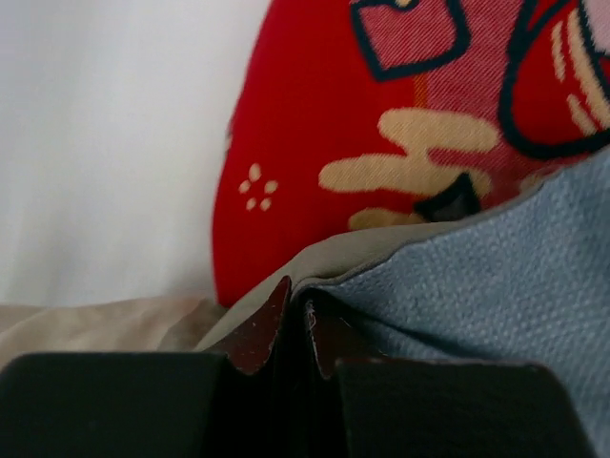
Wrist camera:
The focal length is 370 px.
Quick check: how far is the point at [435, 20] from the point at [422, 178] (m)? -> 0.064 m
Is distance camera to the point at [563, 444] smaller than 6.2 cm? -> yes
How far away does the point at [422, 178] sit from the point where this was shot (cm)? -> 15.5 cm
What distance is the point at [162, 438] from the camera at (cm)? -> 3.4 cm
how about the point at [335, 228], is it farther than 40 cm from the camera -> no
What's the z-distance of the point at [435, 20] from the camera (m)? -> 0.151 m
